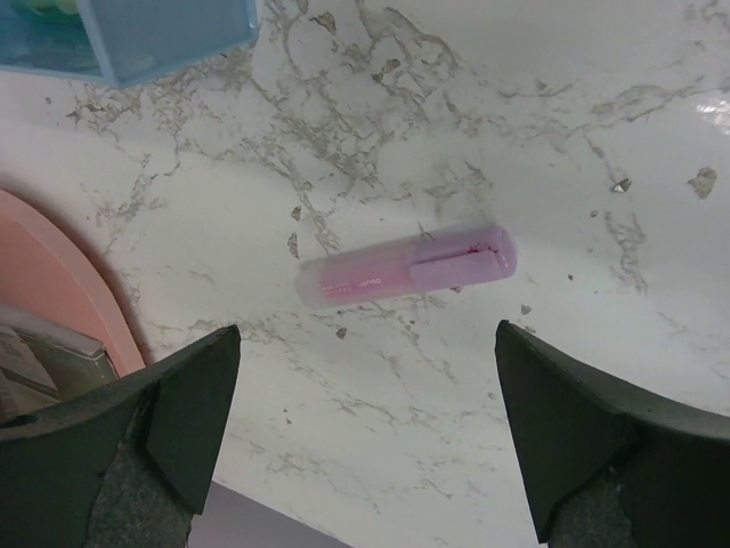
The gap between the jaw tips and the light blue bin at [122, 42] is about 11.5 centimetres.
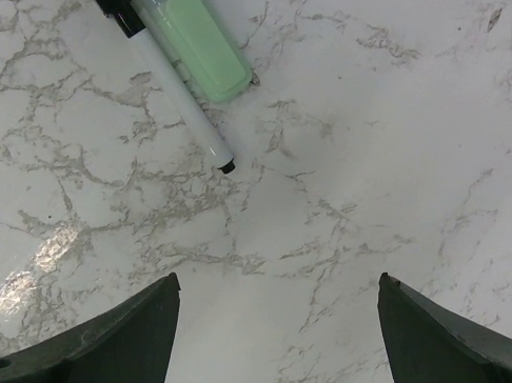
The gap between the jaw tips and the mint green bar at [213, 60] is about 9.8 centimetres.
